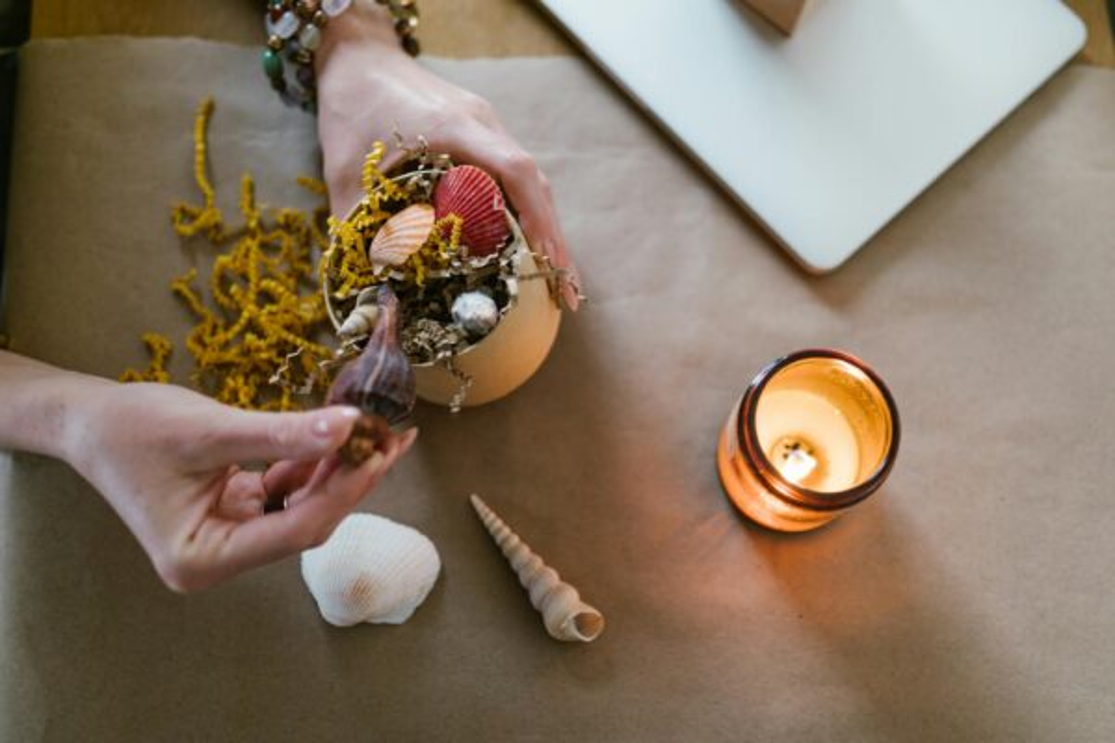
> How far is the spiral conch shell at (543, 584) from where the picture was taken?
A. 15.8 cm
B. 29.8 cm
C. 8.4 cm
D. 56.2 cm
D. 56.2 cm
> Is the seashell at (376, 383) nearer to the camera than the white scallop shell at (370, 571), or the other way round?
A. the white scallop shell
B. the seashell
B. the seashell
> Let me know the depth of the amber glass candle jar at (809, 441).
A. 58.0 cm
B. 29.5 cm
A. 58.0 cm
> Looking at this photo, what's the depth of the red scallop shell at (474, 208)?
A. 48.9 cm
B. 32.6 cm
A. 48.9 cm
> Does the egg-shaped ceramic vessel at (500, 344) appear deeper in the image than the point at (1004, 136)?
A. Yes
B. No
B. No
> What depth would a depth sensor at the camera report for the point at (235, 279)?
A. 62.5 cm
B. 40.0 cm
A. 62.5 cm
> Based on this photo, what's the distance between the white scallop shell at (370, 571) and the egg-shaped ceramic vessel at (500, 344)?
A. 21.8 cm
B. 13.3 cm
B. 13.3 cm
> So how far away from us is the point at (1102, 602) in this picture?
A. 197.4 cm
B. 31.7 cm
C. 58.3 cm
D. 107.2 cm
C. 58.3 cm
